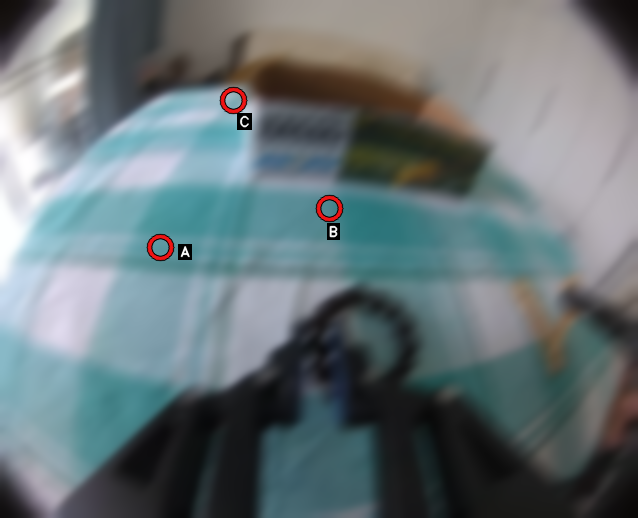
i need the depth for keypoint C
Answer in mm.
From the viewpoint of this photo, keypoint C is 401 mm away.

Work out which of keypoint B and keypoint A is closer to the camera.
Checking keypoint B against keypoint A, the one with less depth is keypoint A.

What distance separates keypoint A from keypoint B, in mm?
A string stretched from keypoint A to keypoint B would measure 144 mm.

